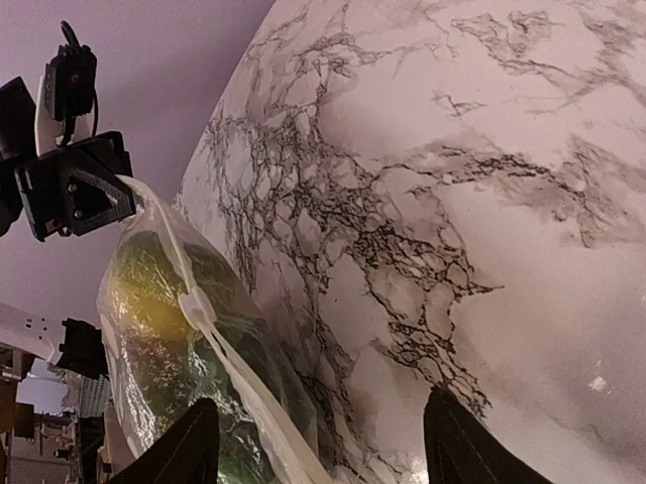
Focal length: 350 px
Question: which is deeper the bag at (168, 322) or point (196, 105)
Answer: point (196, 105)

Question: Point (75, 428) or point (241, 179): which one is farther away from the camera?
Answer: point (75, 428)

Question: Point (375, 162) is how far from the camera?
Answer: 20.4 cm

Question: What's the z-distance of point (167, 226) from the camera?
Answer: 17.0 cm

